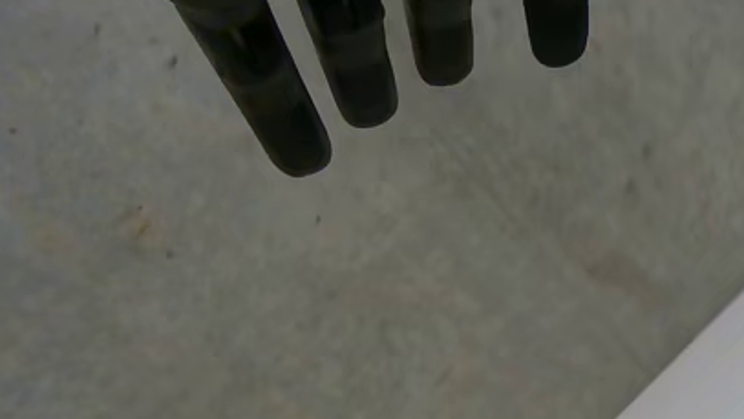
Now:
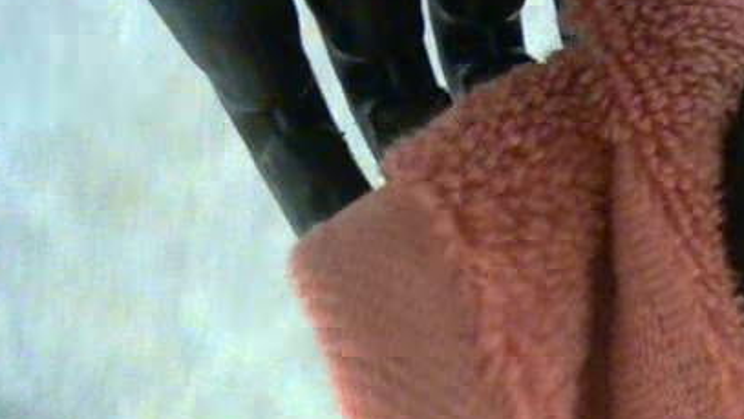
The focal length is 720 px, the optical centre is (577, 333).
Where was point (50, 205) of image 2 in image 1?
out of view
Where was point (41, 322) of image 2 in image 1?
out of view
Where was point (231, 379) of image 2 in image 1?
out of view
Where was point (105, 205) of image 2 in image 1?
out of view
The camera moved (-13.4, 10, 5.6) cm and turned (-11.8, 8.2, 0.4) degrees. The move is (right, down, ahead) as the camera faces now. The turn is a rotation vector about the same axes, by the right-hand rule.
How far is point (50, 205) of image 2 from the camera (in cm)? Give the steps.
Same point in image 1: out of view, so can't triangulate
Depth ≈ 48.0 cm
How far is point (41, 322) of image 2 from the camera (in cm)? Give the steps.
Same point in image 1: out of view, so can't triangulate
Depth ≈ 49.3 cm
